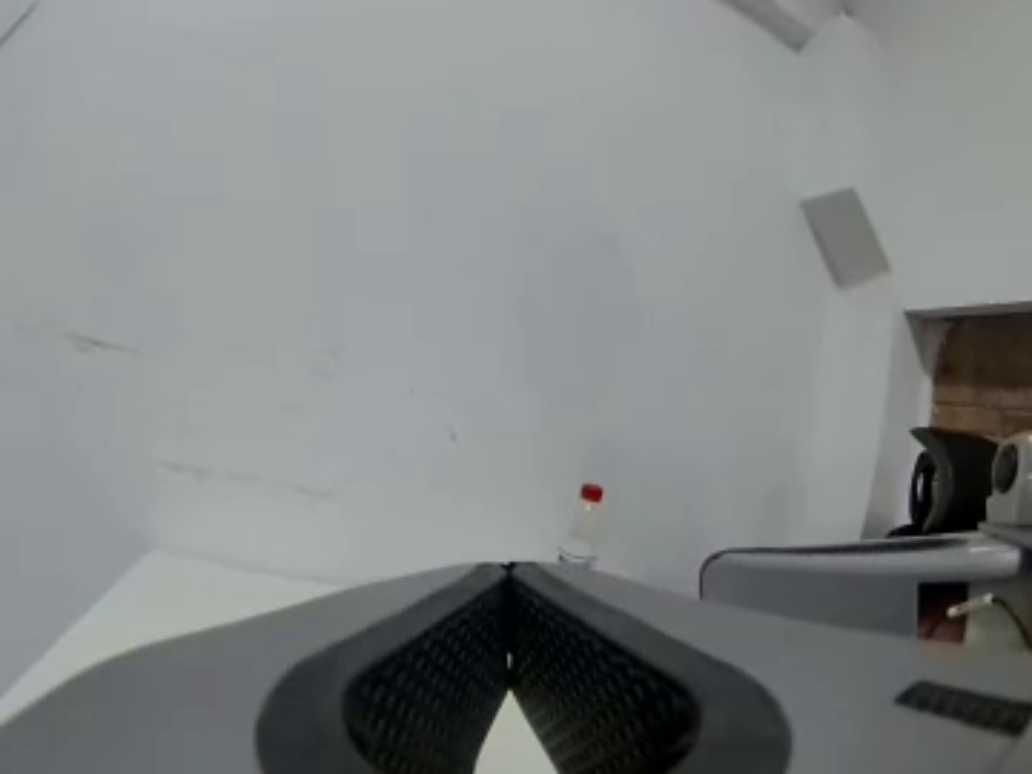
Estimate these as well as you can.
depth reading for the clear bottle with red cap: 61.0 centimeters.
